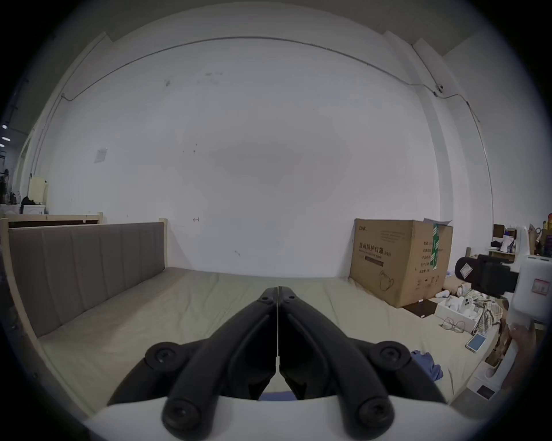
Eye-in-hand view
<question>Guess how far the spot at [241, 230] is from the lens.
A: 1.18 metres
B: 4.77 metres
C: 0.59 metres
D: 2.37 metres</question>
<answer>A</answer>
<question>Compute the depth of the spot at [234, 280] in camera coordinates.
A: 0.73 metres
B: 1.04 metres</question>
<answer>B</answer>
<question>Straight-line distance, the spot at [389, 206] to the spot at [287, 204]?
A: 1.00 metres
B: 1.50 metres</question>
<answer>A</answer>
